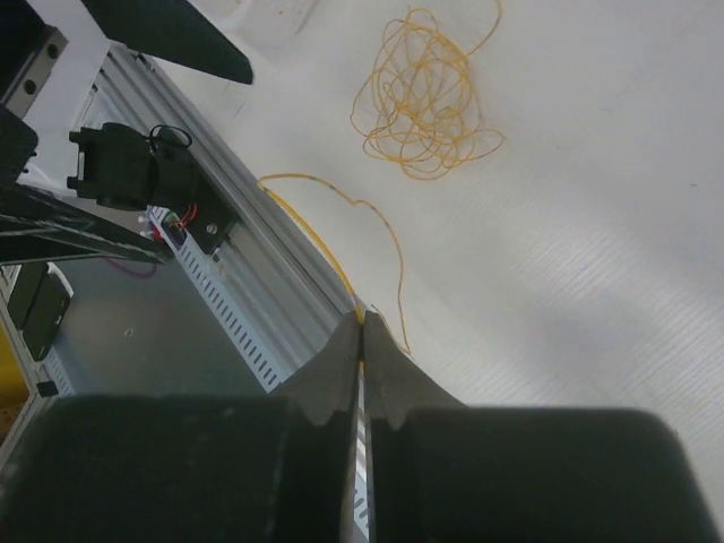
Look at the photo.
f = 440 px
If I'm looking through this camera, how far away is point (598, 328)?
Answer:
0.346 meters
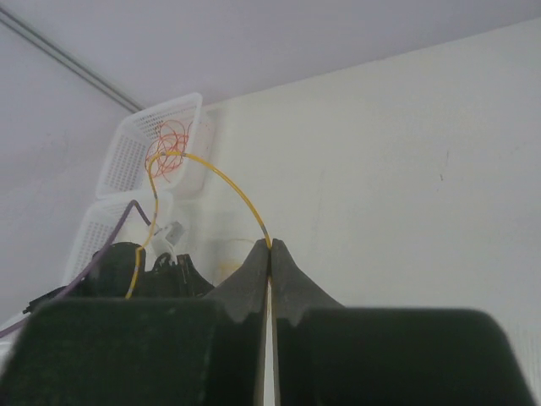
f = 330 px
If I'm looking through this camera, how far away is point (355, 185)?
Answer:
0.618 meters
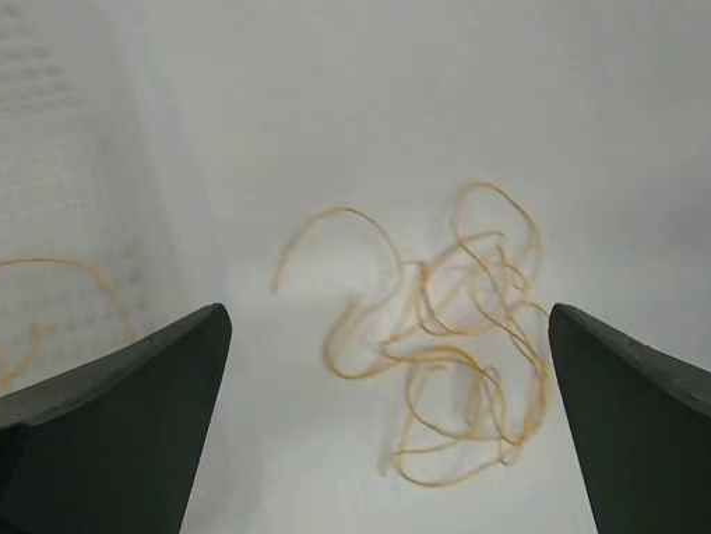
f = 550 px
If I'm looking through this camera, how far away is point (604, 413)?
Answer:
0.109 meters
